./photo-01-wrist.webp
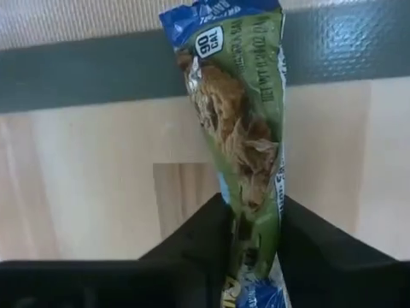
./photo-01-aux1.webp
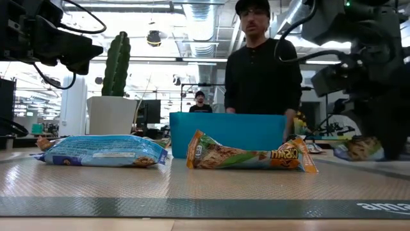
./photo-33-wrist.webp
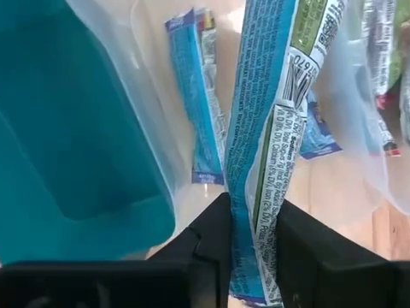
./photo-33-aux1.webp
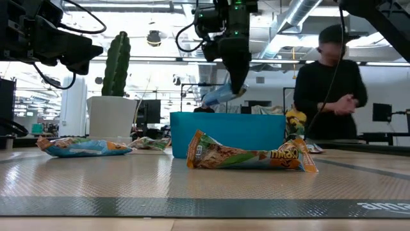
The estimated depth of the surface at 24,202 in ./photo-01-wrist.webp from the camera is 14.3 centimetres.
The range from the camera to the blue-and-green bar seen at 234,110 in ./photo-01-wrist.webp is 8.1 centimetres.
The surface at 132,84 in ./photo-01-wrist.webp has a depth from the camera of 11.7 centimetres.
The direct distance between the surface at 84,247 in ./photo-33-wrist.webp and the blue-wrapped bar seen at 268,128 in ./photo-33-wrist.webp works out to 19.6 centimetres.
